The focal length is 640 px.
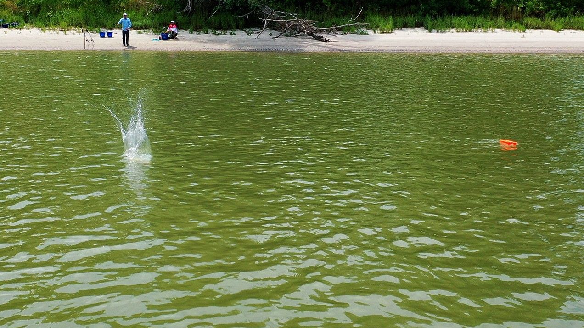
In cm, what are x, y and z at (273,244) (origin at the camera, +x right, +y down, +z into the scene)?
(-23, 98, 788)

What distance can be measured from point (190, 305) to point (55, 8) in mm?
36933

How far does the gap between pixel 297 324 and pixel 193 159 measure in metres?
6.03

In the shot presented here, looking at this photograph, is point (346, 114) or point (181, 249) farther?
point (346, 114)

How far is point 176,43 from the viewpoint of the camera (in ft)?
114

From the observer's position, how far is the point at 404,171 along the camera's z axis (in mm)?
11144

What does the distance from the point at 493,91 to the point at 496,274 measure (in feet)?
47.4

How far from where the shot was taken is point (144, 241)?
7.86m

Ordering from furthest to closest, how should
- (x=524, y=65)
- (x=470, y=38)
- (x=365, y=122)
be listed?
1. (x=470, y=38)
2. (x=524, y=65)
3. (x=365, y=122)

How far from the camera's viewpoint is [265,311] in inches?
249

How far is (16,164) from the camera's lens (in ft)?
36.1

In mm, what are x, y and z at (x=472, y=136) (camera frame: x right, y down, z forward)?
(3908, -599, 14096)

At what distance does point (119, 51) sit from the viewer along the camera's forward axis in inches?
1267

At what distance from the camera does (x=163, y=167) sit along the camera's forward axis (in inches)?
437

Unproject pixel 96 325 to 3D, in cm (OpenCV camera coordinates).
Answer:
(-184, 152, 598)

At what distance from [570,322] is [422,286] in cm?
145

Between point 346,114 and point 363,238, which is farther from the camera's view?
point 346,114

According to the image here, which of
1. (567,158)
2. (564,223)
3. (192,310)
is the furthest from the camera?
(567,158)

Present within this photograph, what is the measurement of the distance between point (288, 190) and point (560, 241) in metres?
3.86

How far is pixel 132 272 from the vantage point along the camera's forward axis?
23.1ft

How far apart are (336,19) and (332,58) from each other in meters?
9.47

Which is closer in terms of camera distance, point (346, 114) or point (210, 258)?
point (210, 258)

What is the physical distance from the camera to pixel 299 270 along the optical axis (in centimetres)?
721
